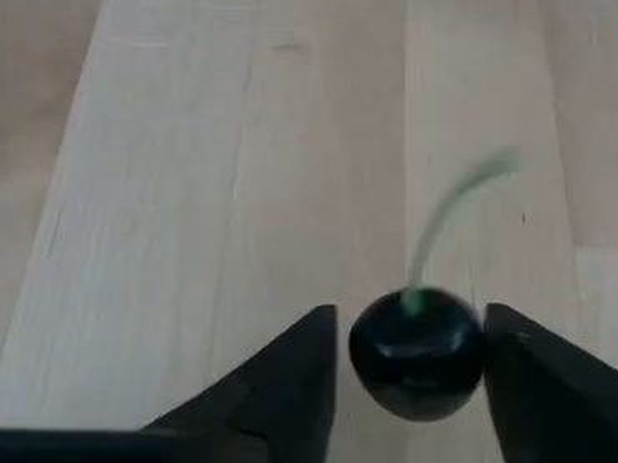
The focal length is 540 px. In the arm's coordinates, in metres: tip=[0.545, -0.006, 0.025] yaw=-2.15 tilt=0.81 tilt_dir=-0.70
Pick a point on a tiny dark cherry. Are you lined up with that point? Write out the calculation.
Tiny dark cherry: pixel (416, 361)
Spot straight below the gripper: (402, 332)
Offset right in the picture ≈ -0.001 m
Offset up in the picture ≈ -0.009 m
Picture right, in the arm's axes = (cos(yaw), sin(yaw)) = (cos(-2.15), sin(-2.15)) = (-0.547, -0.837)
Picture up, in the arm's axes = (-sin(yaw), cos(yaw)) = (0.837, -0.547)
Move = offset right · picture right + offset up · picture up = -0.001 · (-0.547, -0.837) + (-0.009) · (0.837, -0.547) = (-0.007, 0.006) m
Target = tip + move = (0.545, -0.006) + (-0.007, 0.006) = (0.538, 0.000) m
Length of the move = √((-0.007)² + 0.006²) = 0.009 m
Lined up (within 0.02 m)? 0.009 < 0.02, so yes
